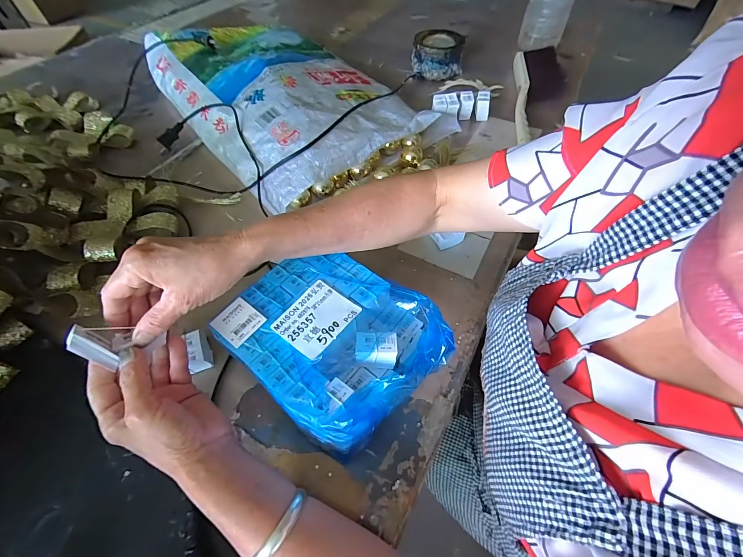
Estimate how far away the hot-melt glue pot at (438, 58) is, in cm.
77.0
